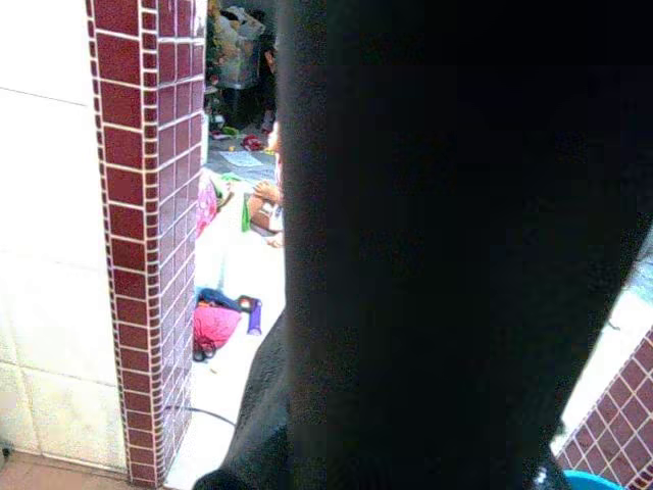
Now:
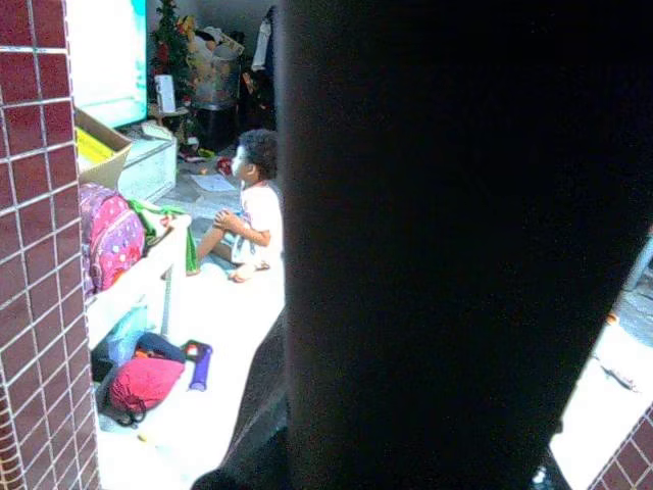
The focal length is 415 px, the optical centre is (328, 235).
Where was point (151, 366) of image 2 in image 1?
[216, 314]
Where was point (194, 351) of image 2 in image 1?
[246, 304]
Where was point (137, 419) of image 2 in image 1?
[208, 355]
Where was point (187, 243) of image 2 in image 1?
[243, 207]
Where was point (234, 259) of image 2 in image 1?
[272, 227]
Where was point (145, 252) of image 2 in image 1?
[218, 211]
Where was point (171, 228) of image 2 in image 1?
[232, 193]
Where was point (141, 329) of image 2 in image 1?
[202, 283]
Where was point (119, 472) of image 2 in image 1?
[200, 396]
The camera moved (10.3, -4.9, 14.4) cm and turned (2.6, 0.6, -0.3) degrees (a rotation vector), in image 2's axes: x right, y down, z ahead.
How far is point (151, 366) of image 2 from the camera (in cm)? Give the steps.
Match in image 1: (216, 314)
Lens distortion: small
Without the rotation = (216, 314) rotated by (-2.6, -0.6, 0.3) degrees = (210, 333)
Disparity in x = 210 - 151 = 59 px
Pixels from centre = 210 - 328 = -118 px
Depth = (focal length * move right - pixels from centre * move ahead) / disparity = (415 * 10.3 - (-118) * 14.4) / 59 = (4274.5 - (-1699.2)) / 59 = 5973.7 / 59 = 101.2 cm
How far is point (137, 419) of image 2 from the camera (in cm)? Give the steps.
Match in image 1: (208, 355)
Lens distortion: small
Without the rotation = (208, 355) rotated by (-2.6, -0.6, 0.3) degrees = (201, 375)
Disparity in x = 201 - 137 = 64 px
Pixels from centre = 201 - 328 = -127 px
Depth = (focal length * move right - pixels from centre * move ahead) / disparity = (415 * 10.3 - (-127) * 14.4) / 64 = (4274.5 - (-1828.8)) / 64 = 6103.3 / 64 = 95.4 cm
